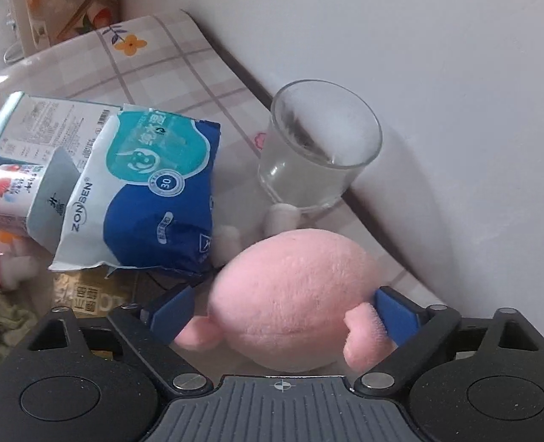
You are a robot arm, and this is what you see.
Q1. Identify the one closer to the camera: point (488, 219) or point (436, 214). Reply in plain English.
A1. Point (488, 219) is nearer the lens.

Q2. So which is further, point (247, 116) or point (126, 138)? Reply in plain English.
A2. Farther: point (247, 116)

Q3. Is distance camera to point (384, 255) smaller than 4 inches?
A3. no

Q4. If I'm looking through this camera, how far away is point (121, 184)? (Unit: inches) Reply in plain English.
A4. Roughly 5.8 inches.

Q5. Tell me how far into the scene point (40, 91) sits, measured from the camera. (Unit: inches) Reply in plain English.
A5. Its depth is about 8.8 inches.

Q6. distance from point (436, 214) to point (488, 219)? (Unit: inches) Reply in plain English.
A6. The distance is about 1.9 inches.

